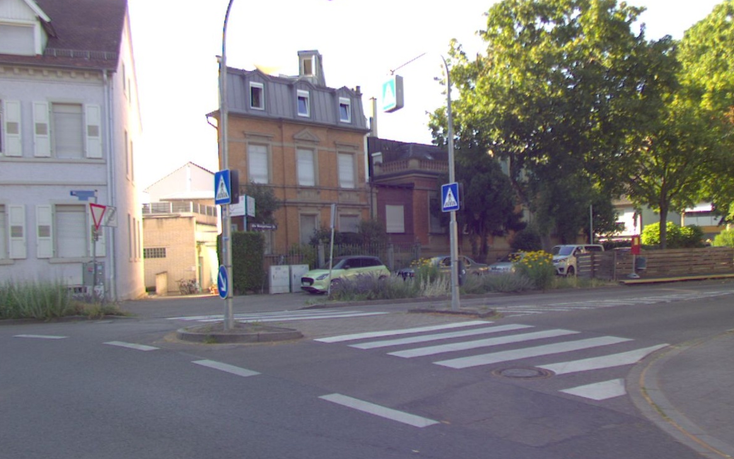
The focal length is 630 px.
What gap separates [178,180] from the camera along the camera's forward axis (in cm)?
8061

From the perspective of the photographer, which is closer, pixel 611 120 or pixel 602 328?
pixel 602 328

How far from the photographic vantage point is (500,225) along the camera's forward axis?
34602 millimetres

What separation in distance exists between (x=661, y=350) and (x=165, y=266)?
142ft

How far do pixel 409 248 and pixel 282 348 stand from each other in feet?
72.6

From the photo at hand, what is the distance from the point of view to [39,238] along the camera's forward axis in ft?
75.6

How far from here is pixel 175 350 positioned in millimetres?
9981

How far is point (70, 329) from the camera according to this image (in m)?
14.3

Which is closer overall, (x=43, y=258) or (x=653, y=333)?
(x=653, y=333)

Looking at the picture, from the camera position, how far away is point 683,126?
24.4 m

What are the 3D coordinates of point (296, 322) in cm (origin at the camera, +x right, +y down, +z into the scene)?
(-155, 200, 1394)

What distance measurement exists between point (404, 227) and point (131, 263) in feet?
47.4

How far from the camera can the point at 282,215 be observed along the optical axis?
30.6 meters

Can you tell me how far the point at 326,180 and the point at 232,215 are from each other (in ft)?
23.9

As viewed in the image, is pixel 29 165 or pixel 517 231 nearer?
pixel 29 165

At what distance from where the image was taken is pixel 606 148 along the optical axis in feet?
80.9

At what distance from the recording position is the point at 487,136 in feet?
82.8

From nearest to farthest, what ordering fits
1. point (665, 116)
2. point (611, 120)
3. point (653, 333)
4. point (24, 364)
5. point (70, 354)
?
point (24, 364) → point (70, 354) → point (653, 333) → point (611, 120) → point (665, 116)

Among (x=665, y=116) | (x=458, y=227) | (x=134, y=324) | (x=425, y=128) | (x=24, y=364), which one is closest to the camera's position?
(x=24, y=364)

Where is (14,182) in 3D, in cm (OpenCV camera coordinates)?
(-1239, -159, 2292)

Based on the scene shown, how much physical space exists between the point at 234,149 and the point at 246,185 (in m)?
1.66

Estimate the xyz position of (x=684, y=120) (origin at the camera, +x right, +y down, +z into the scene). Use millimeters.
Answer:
(13064, -4349, 25418)

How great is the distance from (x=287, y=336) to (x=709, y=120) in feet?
75.3
